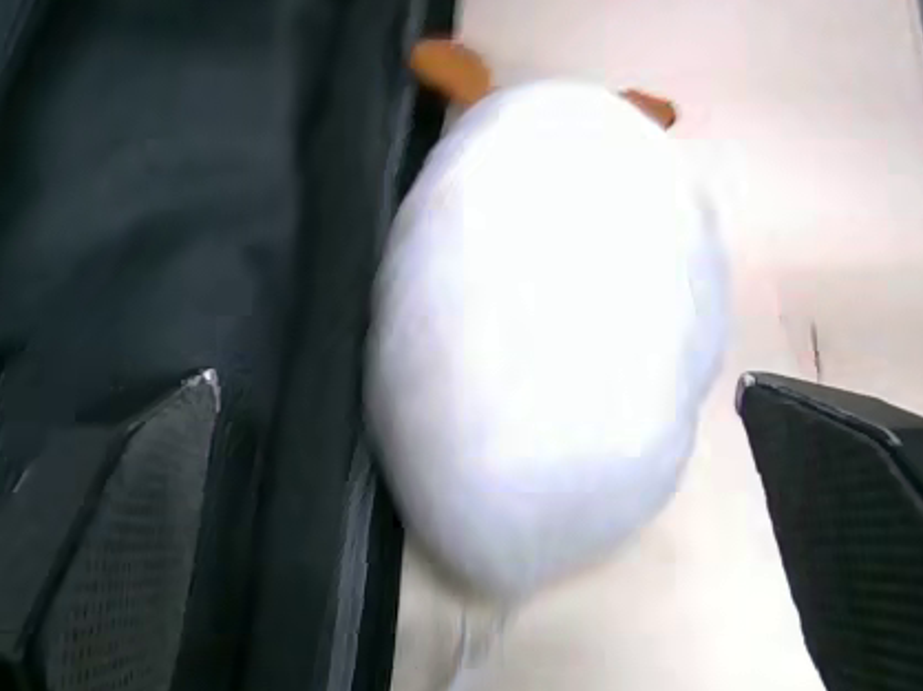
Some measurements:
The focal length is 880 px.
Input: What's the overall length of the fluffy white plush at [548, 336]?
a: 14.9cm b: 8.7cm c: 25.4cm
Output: b
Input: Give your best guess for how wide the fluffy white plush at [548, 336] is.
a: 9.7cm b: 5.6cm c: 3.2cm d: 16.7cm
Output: b
